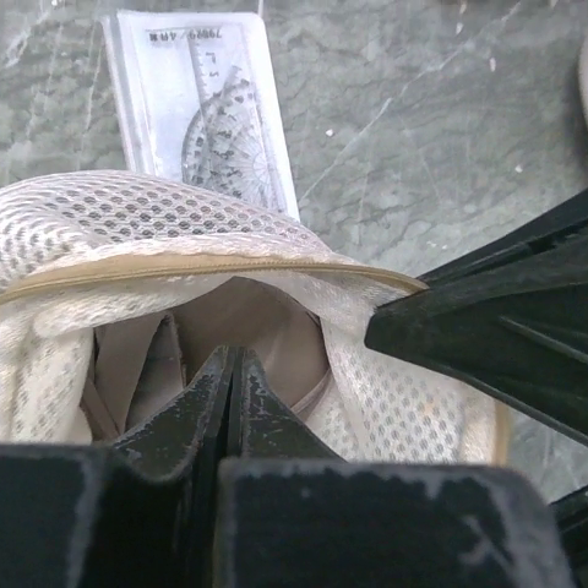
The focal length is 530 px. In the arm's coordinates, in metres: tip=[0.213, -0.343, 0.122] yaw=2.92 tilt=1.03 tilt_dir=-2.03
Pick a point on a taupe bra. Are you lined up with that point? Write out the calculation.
Taupe bra: pixel (261, 325)
Spot straight below the gripper: (186, 355)
Gap right in the image ≈ 0.024 m
Gap up in the image ≈ 0.012 m
Image right, in the arm's axes = (cos(yaw), sin(yaw)) = (cos(2.92), sin(2.92)) = (-0.976, 0.220)
Image up, in the arm's axes = (-sin(yaw), cos(yaw)) = (-0.220, -0.976)
Move = gap right × image right + gap up × image up = 0.024 × (-0.976, 0.220) + 0.012 × (-0.220, -0.976) = (-0.026, -0.006) m
New position = tip + move = (0.213, -0.343) + (-0.026, -0.006) = (0.187, -0.349) m
Distance to move = √((-0.026)² + (-0.006)²) = 0.027 m
Lined up (within 0.02 m)? 0.027 ≥ 0.02, so no
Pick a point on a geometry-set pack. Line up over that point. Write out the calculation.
Geometry-set pack: pixel (202, 110)
Spot straight below the gripper: (186, 355)
Gap right in the image ≈ 0.016 m
Gap up in the image ≈ 0.120 m
Image right, in the arm's axes = (cos(yaw), sin(yaw)) = (cos(2.92), sin(2.92)) = (-0.976, 0.220)
Image up, in the arm's axes = (-sin(yaw), cos(yaw)) = (-0.220, -0.976)
Move = gap right × image right + gap up × image up = 0.016 × (-0.976, 0.220) + 0.120 × (-0.220, -0.976) = (-0.042, -0.114) m
New position = tip + move = (0.213, -0.343) + (-0.042, -0.114) = (0.171, -0.457) m
Distance to move = √((-0.042)² + (-0.114)²) = 0.121 m
Already lined up (within 0.02 m)? 0.121 ≥ 0.02, so no
